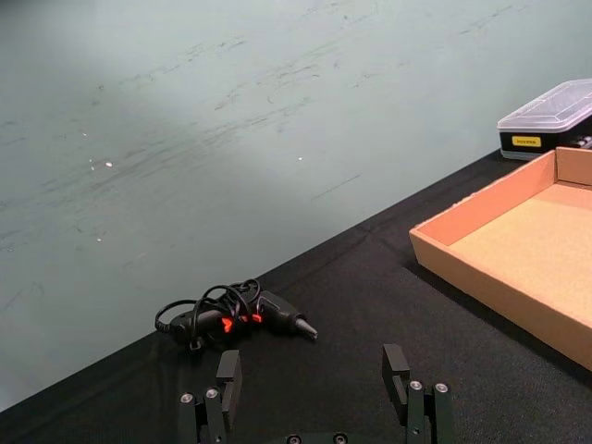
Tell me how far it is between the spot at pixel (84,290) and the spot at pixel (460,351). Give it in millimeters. Roughly 663 millimeters.
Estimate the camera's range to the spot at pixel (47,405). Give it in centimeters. That's 38.8 centimeters.
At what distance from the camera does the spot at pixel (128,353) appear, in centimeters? Looks like 41.5 centimeters.
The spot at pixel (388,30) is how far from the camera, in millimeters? Close to 703 millimeters.
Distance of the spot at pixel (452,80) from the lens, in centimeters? About 77.8 centimeters from the camera.
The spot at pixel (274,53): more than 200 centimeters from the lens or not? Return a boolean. false
